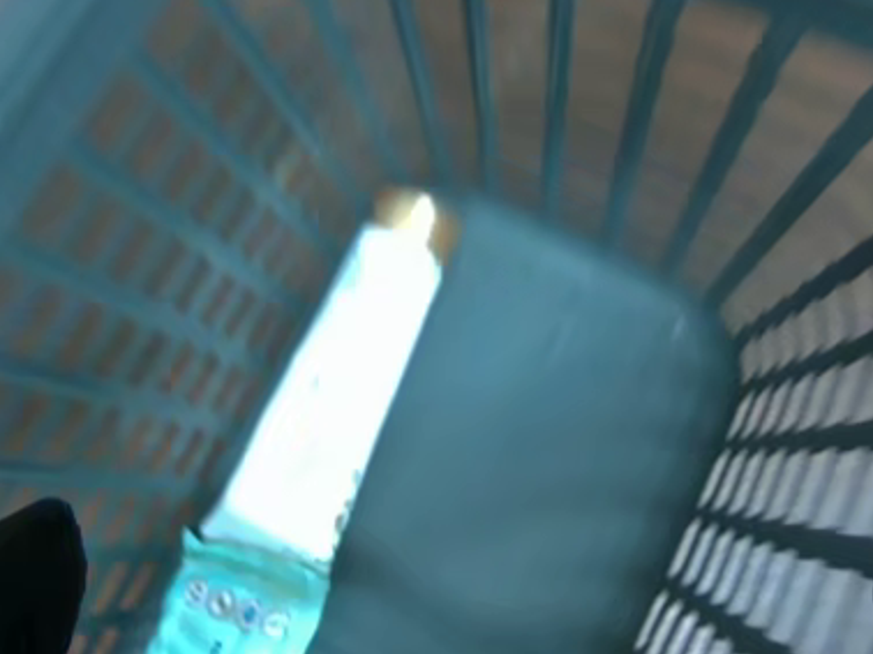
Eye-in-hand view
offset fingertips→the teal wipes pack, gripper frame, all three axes Left 12.0 centimeters, down 25.6 centimeters, forward 20.9 centimeters.
